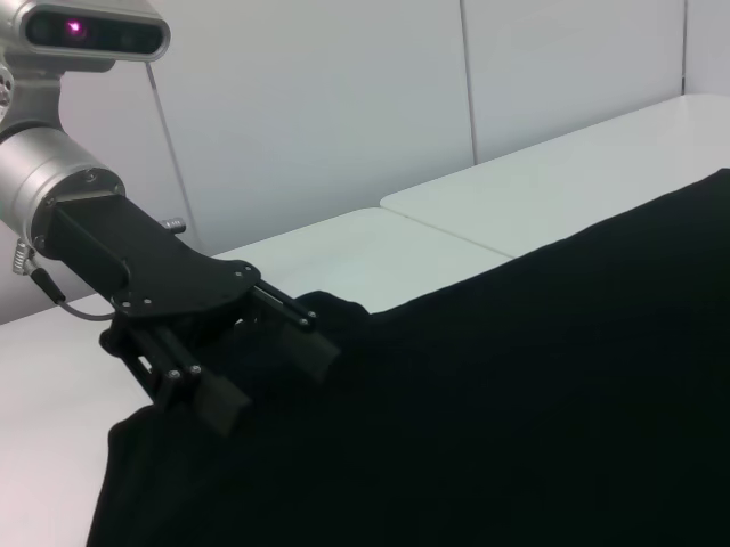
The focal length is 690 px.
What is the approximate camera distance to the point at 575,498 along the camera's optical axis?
0.354 meters

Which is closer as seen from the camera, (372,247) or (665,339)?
(665,339)

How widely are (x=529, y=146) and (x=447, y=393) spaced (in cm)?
63.5

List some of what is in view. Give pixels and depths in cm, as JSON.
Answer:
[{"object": "white wall", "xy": [343, 103], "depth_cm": 84.7}, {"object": "shirt", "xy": [513, 399], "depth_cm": 43.4}]

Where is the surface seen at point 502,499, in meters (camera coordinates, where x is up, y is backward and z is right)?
(-0.115, -0.356, 0.067)

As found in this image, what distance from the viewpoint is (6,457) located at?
1.535 ft

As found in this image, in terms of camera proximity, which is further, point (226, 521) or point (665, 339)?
point (665, 339)

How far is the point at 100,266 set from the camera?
387mm

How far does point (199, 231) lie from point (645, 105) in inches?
27.93

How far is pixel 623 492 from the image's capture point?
1.152ft

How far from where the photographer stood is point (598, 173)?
827 mm

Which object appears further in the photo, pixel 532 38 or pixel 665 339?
pixel 532 38

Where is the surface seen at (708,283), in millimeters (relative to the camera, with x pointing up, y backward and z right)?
(-6, -533, 257)

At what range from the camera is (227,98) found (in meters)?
0.779

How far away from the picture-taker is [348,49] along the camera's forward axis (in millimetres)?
829

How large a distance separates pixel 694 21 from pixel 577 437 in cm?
87.9

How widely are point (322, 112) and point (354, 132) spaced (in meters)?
0.051

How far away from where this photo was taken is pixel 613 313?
1.687 ft
